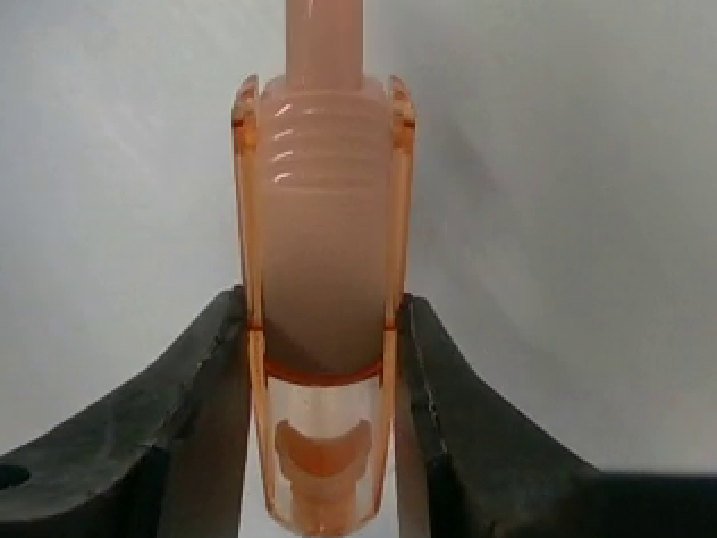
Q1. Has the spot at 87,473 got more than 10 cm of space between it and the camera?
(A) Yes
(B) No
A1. (B)

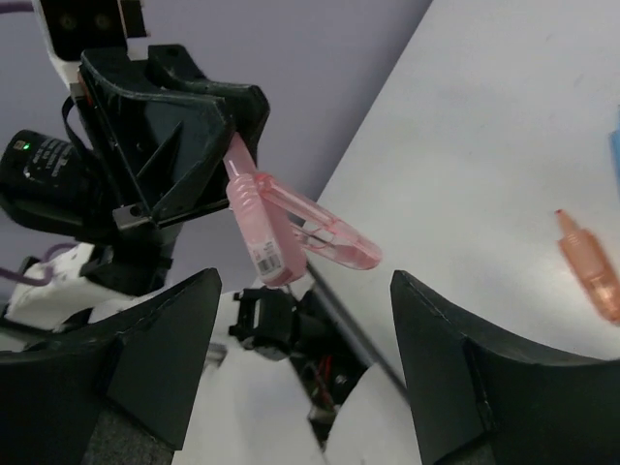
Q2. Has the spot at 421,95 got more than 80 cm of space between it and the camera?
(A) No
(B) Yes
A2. (A)

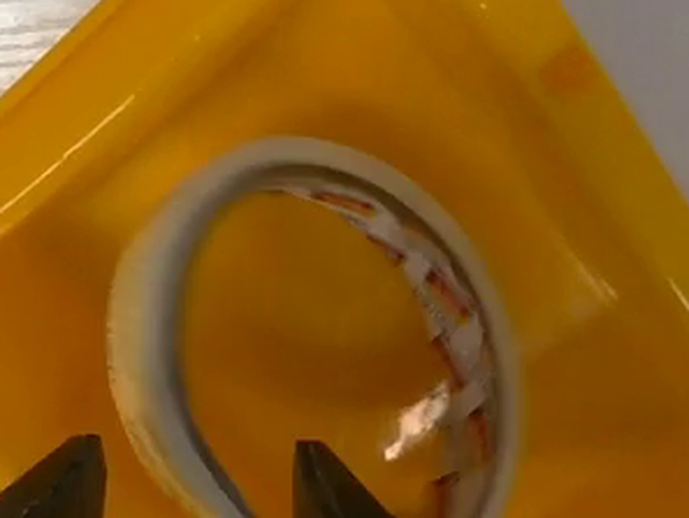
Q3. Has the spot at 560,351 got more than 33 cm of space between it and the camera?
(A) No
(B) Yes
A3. (A)

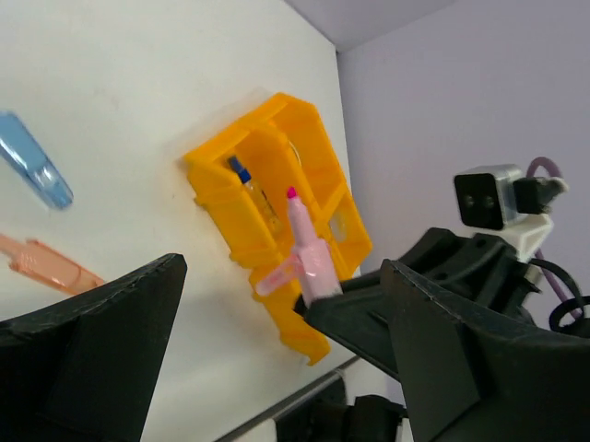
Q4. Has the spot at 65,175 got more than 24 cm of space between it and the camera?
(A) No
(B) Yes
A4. (B)

